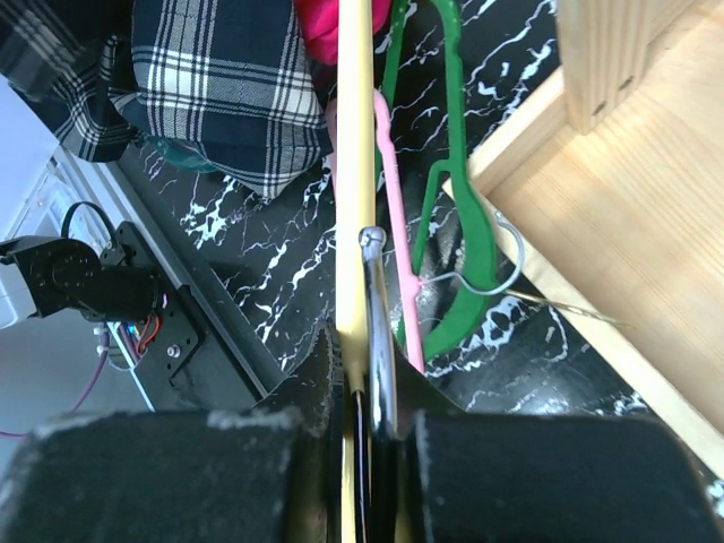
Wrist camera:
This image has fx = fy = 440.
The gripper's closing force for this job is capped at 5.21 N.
How far is the point at <36, 152> from me, looking through this camera, in m? Answer: 0.623 m
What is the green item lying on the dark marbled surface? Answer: A clothes hanger
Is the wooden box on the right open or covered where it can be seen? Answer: It is open at the top, with its inside floor showing.
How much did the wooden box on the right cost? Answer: Can't tell from the photo
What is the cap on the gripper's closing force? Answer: 5.21 N
